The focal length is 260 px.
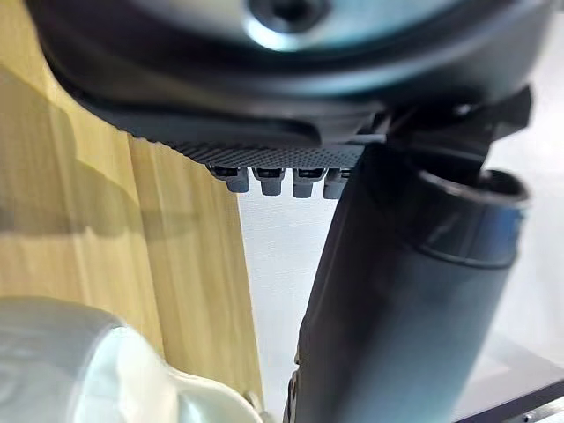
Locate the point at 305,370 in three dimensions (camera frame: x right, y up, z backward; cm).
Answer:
(0.3, -3.5, -6.2)

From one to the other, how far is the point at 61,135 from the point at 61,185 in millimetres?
24

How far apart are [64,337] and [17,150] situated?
0.237ft

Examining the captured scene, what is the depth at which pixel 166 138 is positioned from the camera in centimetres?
6.2

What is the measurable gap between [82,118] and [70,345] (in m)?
0.115

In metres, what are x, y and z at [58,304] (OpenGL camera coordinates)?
(-0.087, -0.030, -0.097)

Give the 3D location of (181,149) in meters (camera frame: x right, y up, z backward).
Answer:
(-0.030, 0.020, -0.070)

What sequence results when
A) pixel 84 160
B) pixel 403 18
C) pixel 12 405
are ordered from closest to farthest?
pixel 403 18, pixel 12 405, pixel 84 160

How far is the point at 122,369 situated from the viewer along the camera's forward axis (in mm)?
94

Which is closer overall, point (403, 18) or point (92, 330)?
point (403, 18)

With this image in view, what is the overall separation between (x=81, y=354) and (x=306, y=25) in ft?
0.361

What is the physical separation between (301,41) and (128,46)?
27mm

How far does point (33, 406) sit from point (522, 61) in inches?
5.30

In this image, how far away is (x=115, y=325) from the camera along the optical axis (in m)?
0.099

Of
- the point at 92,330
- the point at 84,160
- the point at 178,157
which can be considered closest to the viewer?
the point at 92,330

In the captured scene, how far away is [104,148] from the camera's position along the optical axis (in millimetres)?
153

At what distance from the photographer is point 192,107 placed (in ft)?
0.159

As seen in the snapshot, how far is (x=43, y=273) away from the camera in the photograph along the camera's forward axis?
10.2 cm

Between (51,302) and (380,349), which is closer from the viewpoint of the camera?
(380,349)

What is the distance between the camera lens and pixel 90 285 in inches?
5.18

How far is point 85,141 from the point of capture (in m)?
0.138

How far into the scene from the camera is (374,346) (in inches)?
1.82
